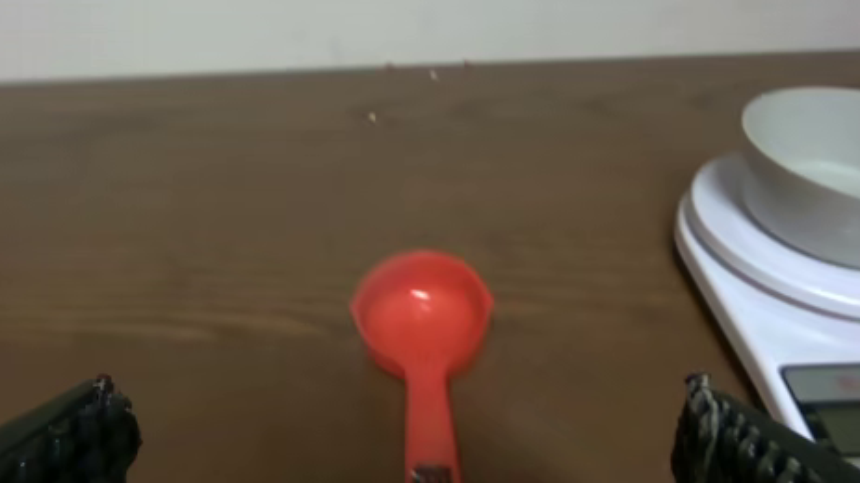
fingers to the scoop at (424, 298) forward along the tool axis (centimeters): 18
